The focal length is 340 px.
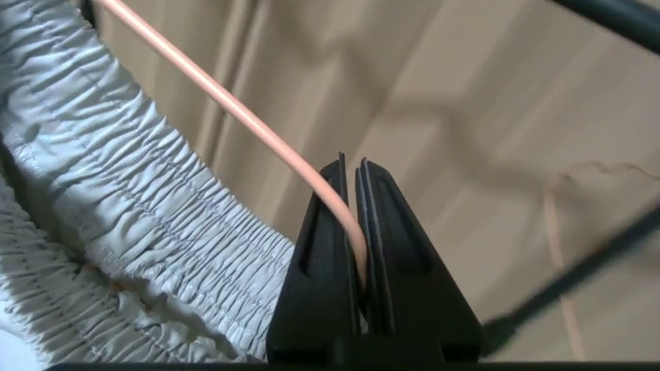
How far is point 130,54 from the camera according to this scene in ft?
2.353

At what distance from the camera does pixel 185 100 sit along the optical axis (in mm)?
727
